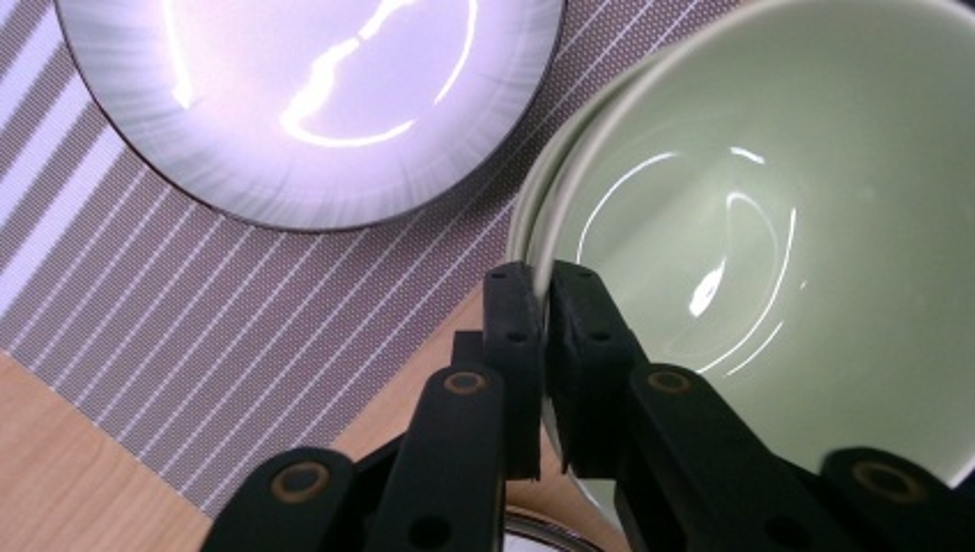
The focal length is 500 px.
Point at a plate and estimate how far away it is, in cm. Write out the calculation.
Position in the image: (313, 109)
Opposite edges: (109, 115), (518, 115)
Size in pixels = 518 - 109 = 409 px
Real size ≈ 14.8 cm
Depth = focal length * real size / size in pixels = 500 * 14.8 / 409 = 18.1 cm
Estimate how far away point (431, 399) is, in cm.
6.8
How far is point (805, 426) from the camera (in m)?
0.170
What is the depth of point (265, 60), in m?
0.199
